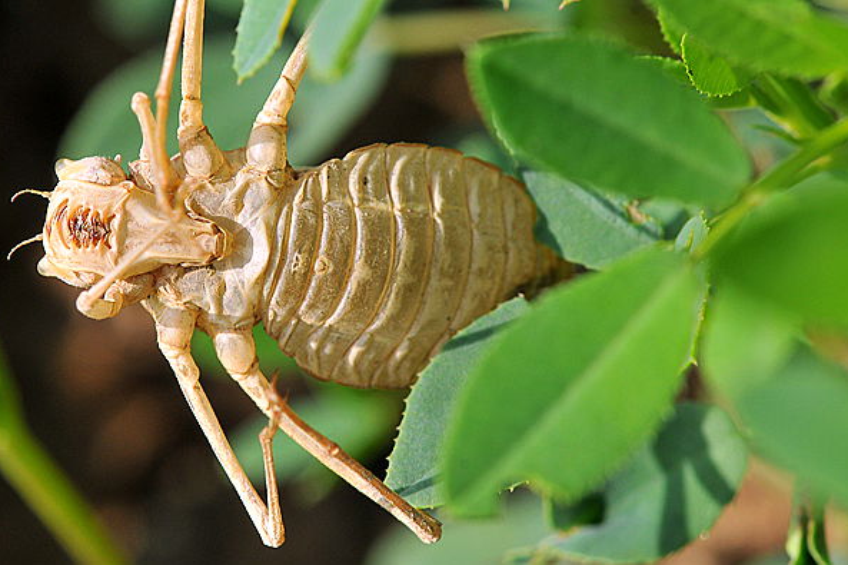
Input: Guess how far the spot at (145, 388) is from the lens. (in centimetres) Round it. Return JSON.
Output: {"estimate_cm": 22}
Input: what depth is the spot at (258, 313) at
(in centimetres) Round it. Return JSON.
Output: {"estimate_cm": 13}
Input: What depth would a depth sensor at the camera report for the tan brown exoskeleton in centimetres? Round it. Return JSON.
Output: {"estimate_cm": 12}
